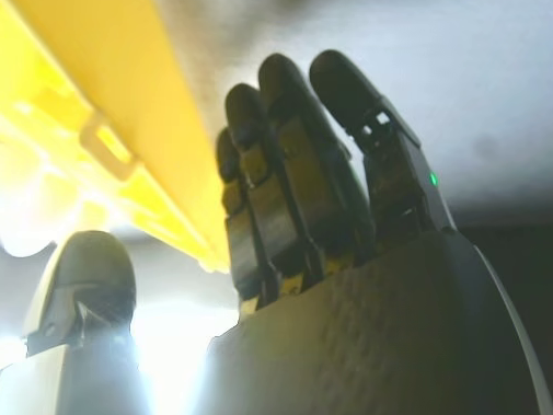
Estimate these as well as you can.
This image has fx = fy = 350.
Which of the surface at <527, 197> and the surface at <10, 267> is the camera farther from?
the surface at <10, 267>

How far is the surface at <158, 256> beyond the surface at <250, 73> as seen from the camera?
26.9 cm

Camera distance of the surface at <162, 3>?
13.9 cm

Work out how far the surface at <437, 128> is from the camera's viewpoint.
22.7 cm

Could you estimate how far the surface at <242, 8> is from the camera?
14.2 cm

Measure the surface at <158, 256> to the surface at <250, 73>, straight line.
32.7 cm

